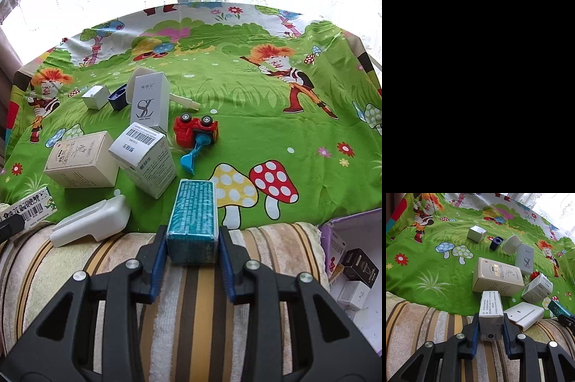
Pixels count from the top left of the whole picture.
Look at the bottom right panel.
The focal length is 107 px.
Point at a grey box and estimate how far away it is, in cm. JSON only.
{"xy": [490, 306], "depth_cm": 11.6}
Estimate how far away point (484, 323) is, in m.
0.099
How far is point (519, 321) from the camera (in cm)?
16.0
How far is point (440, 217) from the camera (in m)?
0.303
